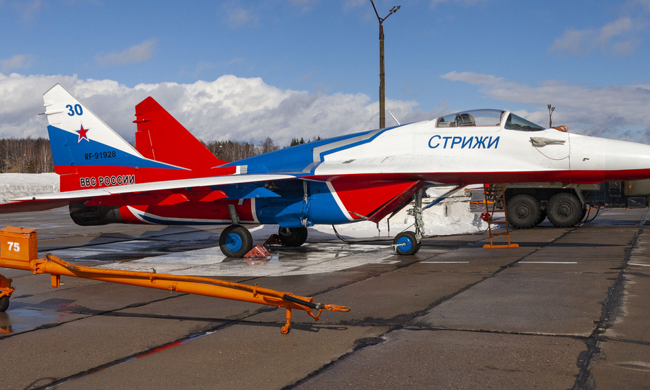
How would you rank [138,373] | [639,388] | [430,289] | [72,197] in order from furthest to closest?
[72,197], [430,289], [138,373], [639,388]

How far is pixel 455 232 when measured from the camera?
17132 mm

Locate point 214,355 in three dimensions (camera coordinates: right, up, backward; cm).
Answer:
(-97, -142, -497)

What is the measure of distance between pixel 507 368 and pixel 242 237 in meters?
8.08

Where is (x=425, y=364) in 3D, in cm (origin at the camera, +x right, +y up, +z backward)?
(83, -140, -455)

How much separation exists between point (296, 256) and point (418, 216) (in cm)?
277

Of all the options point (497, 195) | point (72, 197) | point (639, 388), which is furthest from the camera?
point (497, 195)

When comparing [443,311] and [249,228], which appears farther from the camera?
[249,228]

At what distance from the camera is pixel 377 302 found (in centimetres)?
700

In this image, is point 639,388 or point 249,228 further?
point 249,228

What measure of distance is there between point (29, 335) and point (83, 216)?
292 inches

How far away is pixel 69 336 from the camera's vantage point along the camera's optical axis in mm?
5792

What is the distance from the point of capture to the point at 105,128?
13.2 metres

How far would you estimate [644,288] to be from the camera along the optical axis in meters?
7.52

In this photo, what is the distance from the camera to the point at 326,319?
6.17 m

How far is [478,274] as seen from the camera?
9064 millimetres

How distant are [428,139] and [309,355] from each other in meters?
7.06

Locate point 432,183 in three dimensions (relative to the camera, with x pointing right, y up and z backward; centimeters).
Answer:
(230, 23, -1165)

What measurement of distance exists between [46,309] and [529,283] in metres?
6.56

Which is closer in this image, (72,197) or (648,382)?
(648,382)

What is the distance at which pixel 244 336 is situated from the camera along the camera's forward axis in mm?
5598

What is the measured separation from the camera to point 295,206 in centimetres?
1171

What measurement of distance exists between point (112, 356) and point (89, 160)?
9308 millimetres
